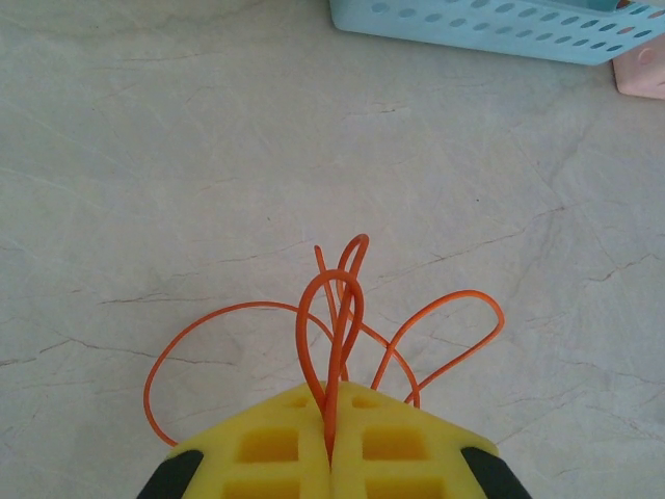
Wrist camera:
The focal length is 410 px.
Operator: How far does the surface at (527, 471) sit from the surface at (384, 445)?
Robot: ~18.9 centimeters
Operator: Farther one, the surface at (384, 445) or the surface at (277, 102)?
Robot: The surface at (277, 102)
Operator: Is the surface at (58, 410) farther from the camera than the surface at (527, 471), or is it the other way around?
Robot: The surface at (527, 471)
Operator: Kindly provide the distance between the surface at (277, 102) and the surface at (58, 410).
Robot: ~15.1 centimeters
